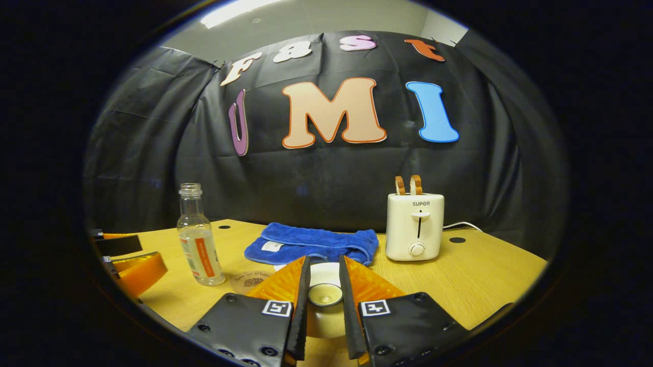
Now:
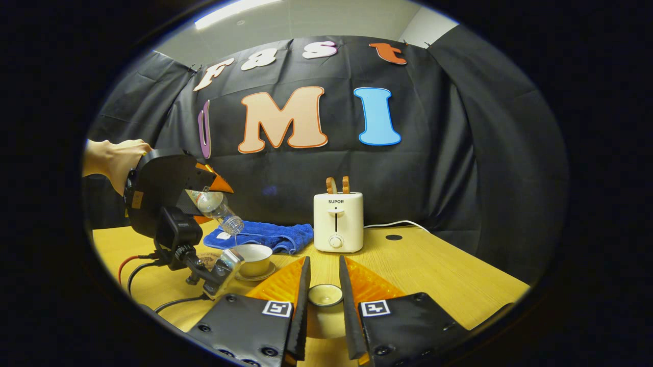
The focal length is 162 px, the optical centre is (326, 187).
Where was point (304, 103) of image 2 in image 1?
[357, 94]
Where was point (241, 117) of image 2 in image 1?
[283, 109]
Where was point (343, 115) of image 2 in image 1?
[398, 110]
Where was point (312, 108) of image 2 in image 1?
[366, 100]
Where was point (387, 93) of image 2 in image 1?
[438, 88]
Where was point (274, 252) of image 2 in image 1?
hidden
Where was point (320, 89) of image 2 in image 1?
[371, 81]
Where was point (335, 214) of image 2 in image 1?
[420, 218]
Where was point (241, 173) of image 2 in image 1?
[285, 171]
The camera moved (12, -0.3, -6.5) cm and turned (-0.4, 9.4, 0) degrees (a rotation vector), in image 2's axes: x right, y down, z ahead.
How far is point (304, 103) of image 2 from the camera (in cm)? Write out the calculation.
In image 1: (357, 94)
Lens distortion: too large to triangulate
Depth by eye ~ 58.8 cm
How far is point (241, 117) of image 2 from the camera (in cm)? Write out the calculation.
In image 1: (283, 109)
Lens distortion: too large to triangulate
Depth by eye ~ 61.3 cm
